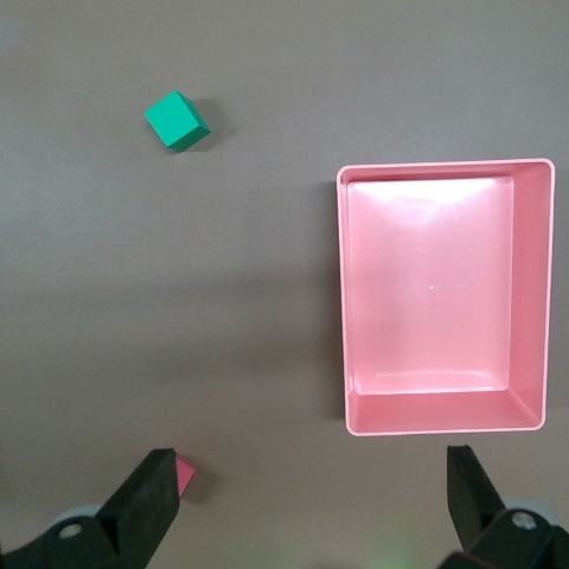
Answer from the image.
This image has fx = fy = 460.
- What displacement of the glossy pink plastic rectangular bin at <447, 242>, in camera-frame left/right, up/down and forward/back, would make it coincide with the green cube at <176, 119>?
A: 13.3 in to the right, 5.5 in down, 2.8 in back B: 13.3 in to the right, 5.5 in up, 2.8 in back C: 13.3 in to the left, 5.5 in up, 2.8 in back D: 13.3 in to the left, 5.5 in down, 2.8 in back
- C
- Is the 1.2 in opening of the gripper too small for the green cube at <176, 119>?
A: No B: Yes
- B
